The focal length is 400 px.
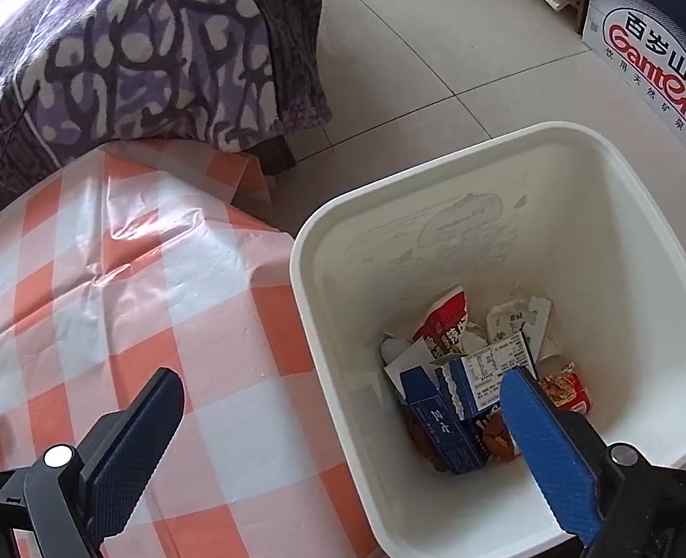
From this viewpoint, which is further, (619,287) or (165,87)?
(165,87)

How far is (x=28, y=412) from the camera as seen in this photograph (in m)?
0.234

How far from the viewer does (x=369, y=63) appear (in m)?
0.641

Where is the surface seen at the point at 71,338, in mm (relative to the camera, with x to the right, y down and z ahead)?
(-200, 46, 246)

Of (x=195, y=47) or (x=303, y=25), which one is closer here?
(x=195, y=47)

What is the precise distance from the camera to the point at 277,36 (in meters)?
0.351

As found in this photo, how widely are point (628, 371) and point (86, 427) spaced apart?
41.1 centimetres

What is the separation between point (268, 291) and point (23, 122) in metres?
0.360

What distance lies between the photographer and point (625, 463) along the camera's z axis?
0.062 metres

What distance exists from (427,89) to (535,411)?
0.615 m

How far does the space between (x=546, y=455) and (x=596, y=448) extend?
0.012 m

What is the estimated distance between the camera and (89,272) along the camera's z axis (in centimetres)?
26.6

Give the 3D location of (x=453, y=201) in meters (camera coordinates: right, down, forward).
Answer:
(0.074, -0.052, 0.259)

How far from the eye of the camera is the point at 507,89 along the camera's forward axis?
560 millimetres

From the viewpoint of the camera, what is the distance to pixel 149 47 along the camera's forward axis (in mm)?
306

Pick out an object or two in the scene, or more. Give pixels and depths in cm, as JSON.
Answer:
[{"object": "red-and-white wrapper", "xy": [449, 323], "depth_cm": 39.7}, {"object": "torn blue carton", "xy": [449, 411], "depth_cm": 35.3}, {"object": "red snack packet", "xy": [566, 388], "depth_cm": 33.2}, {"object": "white bin", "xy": [664, 293], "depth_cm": 19.5}]

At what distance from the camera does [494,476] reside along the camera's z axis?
31.6 centimetres
